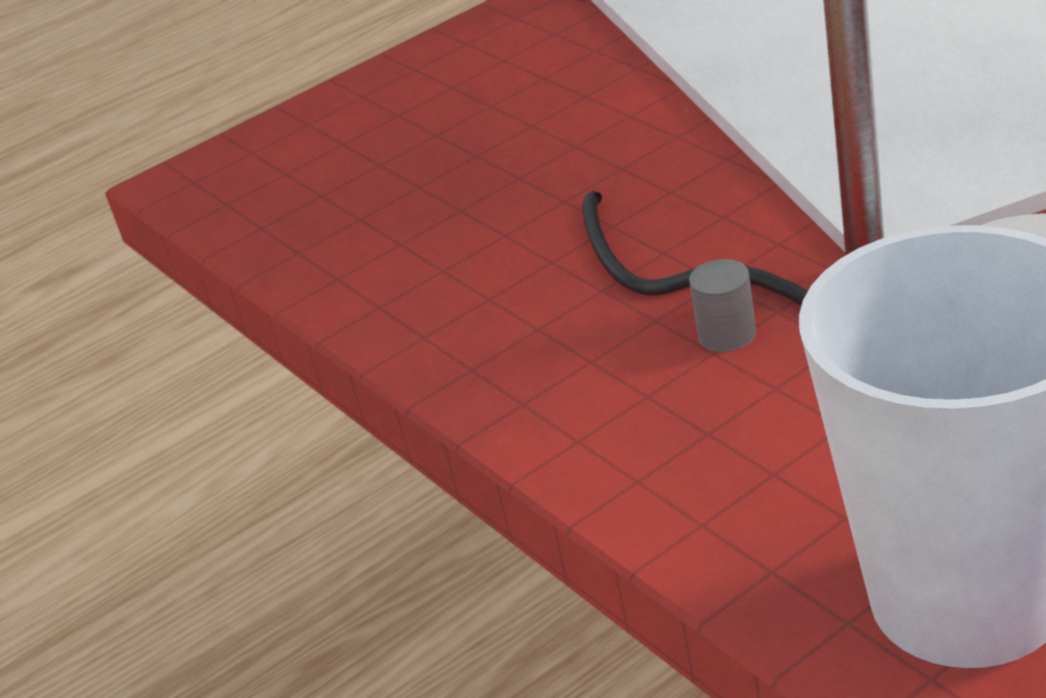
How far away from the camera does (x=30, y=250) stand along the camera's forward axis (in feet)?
6.634

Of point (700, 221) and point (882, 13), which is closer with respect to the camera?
point (700, 221)

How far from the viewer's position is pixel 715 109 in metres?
0.692

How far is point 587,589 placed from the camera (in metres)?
0.527

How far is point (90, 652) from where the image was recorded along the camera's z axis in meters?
1.448

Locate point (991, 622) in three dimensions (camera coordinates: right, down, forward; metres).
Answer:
(0.119, 0.069, 0.434)

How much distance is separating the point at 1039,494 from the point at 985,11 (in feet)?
1.191

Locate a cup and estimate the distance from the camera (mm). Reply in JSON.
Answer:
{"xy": [936, 459], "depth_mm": 396}

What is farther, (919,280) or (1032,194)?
(1032,194)

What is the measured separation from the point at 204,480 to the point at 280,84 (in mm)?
802

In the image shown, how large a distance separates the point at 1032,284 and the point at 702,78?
303 mm

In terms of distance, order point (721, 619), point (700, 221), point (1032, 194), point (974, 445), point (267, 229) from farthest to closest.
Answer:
point (267, 229), point (700, 221), point (1032, 194), point (721, 619), point (974, 445)

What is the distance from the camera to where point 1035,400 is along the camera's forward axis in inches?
15.08

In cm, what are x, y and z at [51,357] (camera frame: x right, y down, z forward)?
(-50.2, 0.9, 182.7)

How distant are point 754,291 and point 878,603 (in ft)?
0.558

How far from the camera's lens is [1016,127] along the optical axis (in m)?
0.639

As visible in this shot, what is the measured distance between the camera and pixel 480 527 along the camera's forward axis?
1484mm

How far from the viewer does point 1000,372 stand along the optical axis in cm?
45.3
